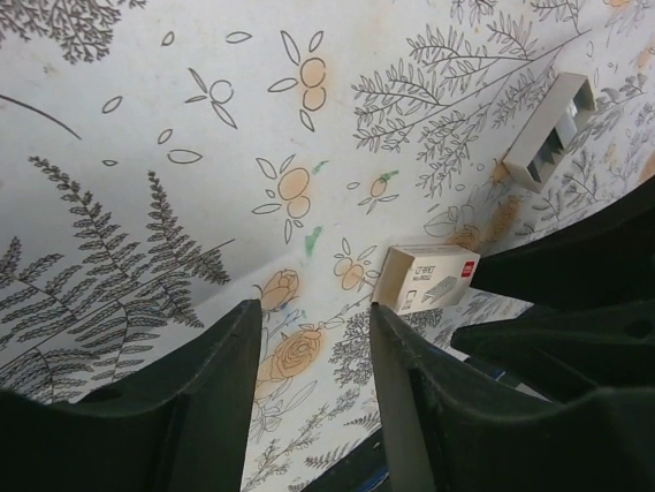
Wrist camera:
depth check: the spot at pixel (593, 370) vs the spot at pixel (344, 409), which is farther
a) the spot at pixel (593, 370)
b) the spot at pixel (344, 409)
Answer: b) the spot at pixel (344, 409)
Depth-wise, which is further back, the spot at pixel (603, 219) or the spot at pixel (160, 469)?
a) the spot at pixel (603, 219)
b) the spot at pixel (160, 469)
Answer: a) the spot at pixel (603, 219)
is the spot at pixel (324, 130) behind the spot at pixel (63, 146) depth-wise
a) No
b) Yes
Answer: b) Yes
